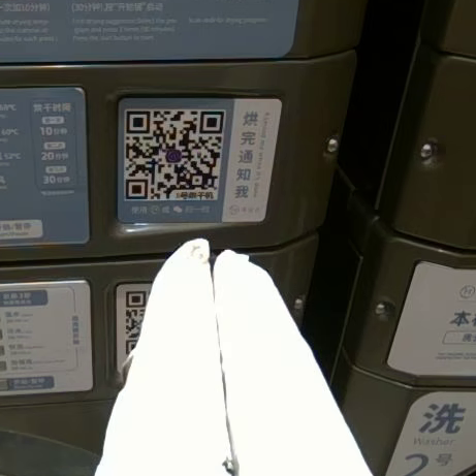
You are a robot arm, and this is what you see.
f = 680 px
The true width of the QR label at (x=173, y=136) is 6.1 centimetres.
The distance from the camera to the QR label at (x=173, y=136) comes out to 41.2 centimetres.
